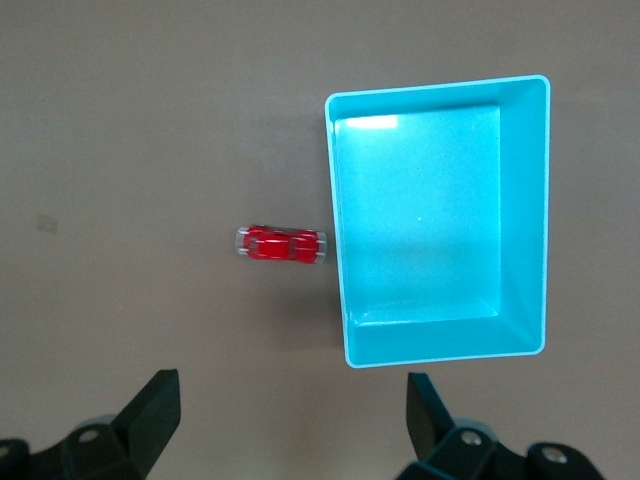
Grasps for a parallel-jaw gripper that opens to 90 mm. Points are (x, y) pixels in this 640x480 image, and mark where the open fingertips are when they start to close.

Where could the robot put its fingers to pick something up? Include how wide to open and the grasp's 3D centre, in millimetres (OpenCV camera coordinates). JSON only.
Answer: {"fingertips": [[277, 263], [282, 223]], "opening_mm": 56, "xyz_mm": [-56, 3, 517]}

